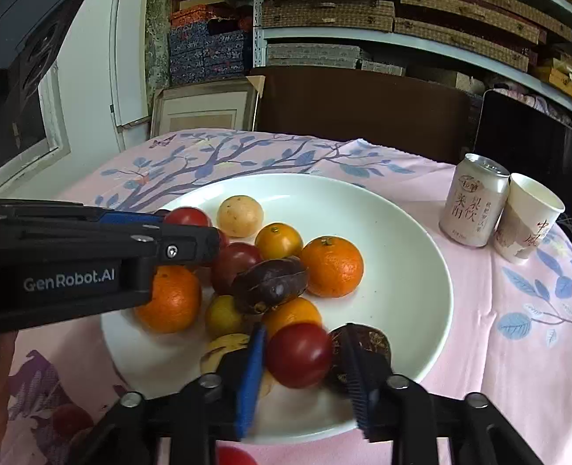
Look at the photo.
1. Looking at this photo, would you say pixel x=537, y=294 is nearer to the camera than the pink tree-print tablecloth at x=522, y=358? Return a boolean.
false
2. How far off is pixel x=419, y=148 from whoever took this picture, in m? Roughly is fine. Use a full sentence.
From the viewpoint of this photo, pixel x=419, y=148 is 0.90 meters away.
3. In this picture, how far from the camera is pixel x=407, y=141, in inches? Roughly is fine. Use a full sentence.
The z-distance from the camera to pixel x=407, y=141 is 36 inches.
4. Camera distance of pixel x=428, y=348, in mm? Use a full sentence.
Pixel x=428, y=348 is at a depth of 124 millimeters.
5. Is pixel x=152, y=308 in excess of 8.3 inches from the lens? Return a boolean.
false
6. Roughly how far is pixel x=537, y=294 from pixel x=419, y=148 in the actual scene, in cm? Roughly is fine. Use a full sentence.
In the real scene, pixel x=537, y=294 and pixel x=419, y=148 are separated by 86 centimeters, point to point.
